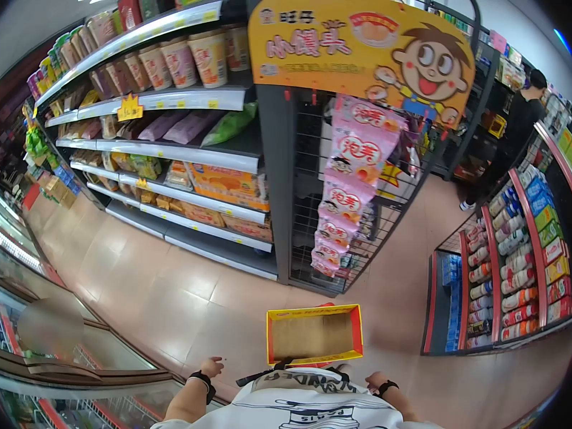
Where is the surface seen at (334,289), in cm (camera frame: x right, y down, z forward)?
(29.2, 44.3, 122.2)

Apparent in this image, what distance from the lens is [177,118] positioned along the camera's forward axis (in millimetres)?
611

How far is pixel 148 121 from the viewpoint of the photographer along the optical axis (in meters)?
0.610

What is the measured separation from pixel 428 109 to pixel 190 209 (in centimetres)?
102.0

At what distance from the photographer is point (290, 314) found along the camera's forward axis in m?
0.747

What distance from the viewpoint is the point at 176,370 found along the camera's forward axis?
3.242ft

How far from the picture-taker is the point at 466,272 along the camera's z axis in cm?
87.4

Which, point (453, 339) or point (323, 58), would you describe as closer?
point (323, 58)

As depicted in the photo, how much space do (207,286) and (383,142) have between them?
1.405m

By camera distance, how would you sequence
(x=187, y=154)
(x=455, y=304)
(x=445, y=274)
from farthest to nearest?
(x=445, y=274)
(x=455, y=304)
(x=187, y=154)

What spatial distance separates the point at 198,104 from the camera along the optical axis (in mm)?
424

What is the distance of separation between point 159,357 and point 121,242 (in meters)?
1.115

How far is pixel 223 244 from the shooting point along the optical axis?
4.355ft

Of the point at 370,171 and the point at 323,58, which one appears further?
the point at 370,171

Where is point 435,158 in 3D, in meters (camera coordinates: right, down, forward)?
(1.447, -0.531, 1.699)

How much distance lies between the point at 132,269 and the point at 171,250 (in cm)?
38.8

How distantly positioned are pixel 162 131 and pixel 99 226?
1.832 meters

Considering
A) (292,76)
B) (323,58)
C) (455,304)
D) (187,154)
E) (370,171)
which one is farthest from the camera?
(455,304)

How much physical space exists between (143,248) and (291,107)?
175.0cm

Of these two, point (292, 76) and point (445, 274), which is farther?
point (445, 274)

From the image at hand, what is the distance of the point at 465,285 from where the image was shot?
0.838 m

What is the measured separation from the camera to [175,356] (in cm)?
105.8

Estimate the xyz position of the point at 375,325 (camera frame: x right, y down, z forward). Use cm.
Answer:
(61.5, 74.4, 125.7)
